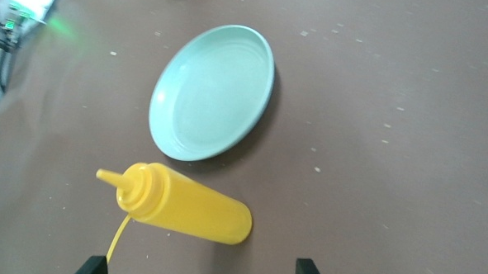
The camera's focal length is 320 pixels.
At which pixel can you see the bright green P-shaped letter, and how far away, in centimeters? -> Not in frame
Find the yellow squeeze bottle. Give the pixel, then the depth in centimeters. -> column 182, row 210, 24.1 centimetres
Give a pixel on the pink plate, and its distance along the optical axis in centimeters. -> Pink plate not found
